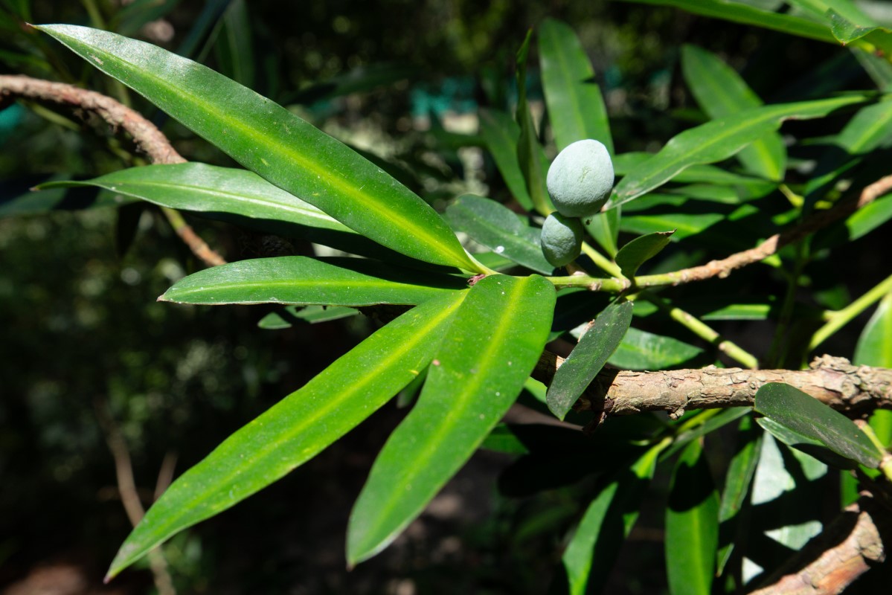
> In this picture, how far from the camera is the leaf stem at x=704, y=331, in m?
0.219 metres.
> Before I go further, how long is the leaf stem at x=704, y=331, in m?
About 0.039 metres.
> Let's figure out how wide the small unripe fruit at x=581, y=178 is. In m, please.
0.015 metres
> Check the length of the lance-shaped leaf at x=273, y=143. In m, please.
0.110 metres.
